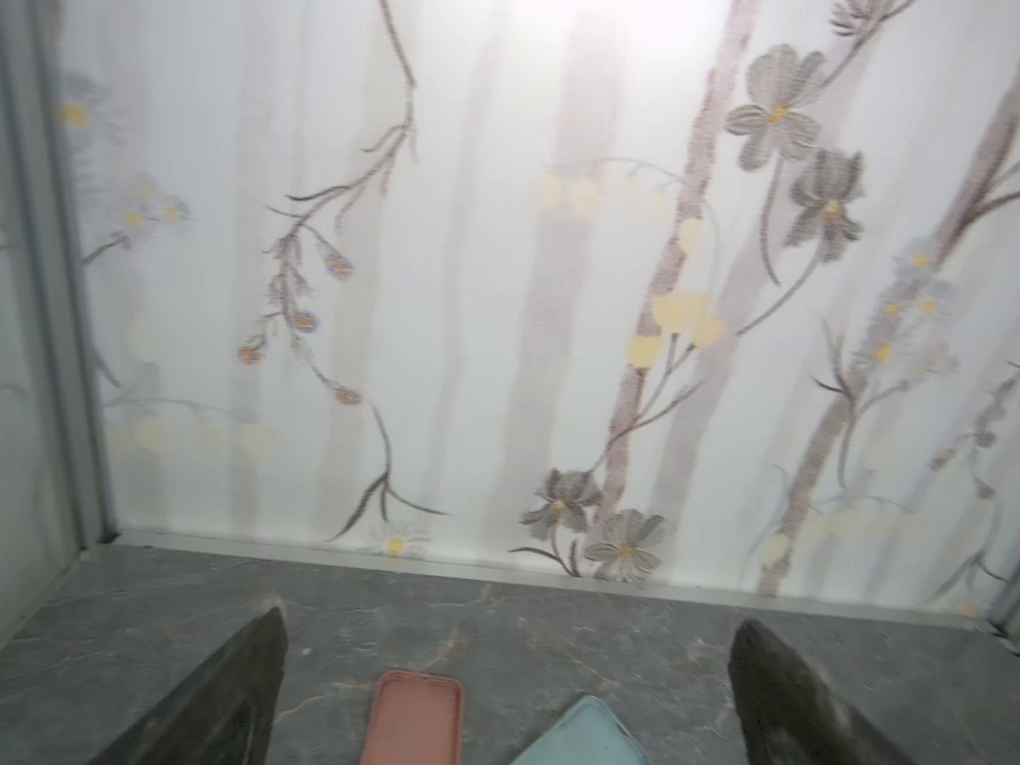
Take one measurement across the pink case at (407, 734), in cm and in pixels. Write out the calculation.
True size ~ 7.6 cm
Edge pixels: (366, 732), (462, 738)
Apparent size = sqrt((462 - 366)**2 + (738 - 732)**2) = 96 px
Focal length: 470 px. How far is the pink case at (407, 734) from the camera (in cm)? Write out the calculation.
Depth = focal length * true size / apparent size = 470 * 7.6 / 96 = 37.2 cm
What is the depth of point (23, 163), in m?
0.364
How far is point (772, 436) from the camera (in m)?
0.568
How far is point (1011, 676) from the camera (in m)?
0.583
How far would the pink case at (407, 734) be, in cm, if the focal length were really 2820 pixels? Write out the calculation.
Depth = focal length * true size / apparent size = 2820 * 7.6 / 96 = 223.2 cm
